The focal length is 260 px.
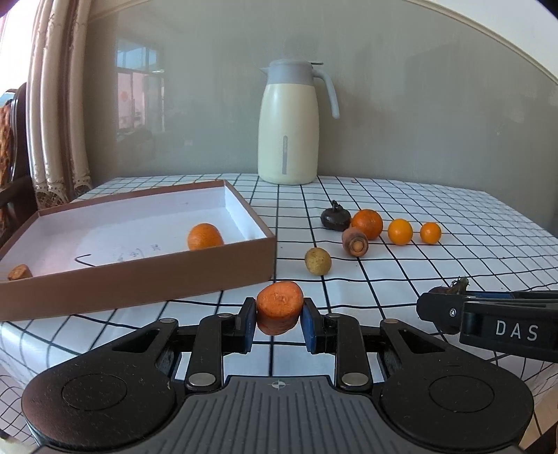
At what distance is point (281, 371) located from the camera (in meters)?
0.159

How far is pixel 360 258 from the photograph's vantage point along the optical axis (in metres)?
0.290

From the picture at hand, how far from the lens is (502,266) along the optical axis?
0.268 meters

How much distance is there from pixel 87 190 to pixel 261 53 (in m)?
0.608

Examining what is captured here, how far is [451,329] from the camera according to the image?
12.1 centimetres

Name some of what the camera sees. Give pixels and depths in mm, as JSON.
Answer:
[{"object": "cream thermos jug", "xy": [288, 139], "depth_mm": 495}, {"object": "carrot chunk", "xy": [279, 307], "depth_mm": 138}, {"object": "box", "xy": [139, 279], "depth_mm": 195}]

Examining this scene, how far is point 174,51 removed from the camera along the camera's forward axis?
501 mm

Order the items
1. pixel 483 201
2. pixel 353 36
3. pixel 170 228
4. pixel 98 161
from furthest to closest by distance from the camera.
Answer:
pixel 98 161 → pixel 483 201 → pixel 353 36 → pixel 170 228

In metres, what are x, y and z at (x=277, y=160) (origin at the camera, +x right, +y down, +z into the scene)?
(-0.004, -0.163, 0.515)

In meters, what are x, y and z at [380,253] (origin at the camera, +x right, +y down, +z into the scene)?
(0.123, 0.015, 0.302)

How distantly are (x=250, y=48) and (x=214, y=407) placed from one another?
0.685m

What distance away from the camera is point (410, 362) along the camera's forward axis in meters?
0.064

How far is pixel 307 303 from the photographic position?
132 mm

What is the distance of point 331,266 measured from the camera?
27.4 centimetres

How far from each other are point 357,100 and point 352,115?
0.042m

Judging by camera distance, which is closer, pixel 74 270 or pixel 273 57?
pixel 74 270

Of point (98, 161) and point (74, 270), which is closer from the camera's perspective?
point (74, 270)

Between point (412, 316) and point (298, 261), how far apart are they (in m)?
0.132
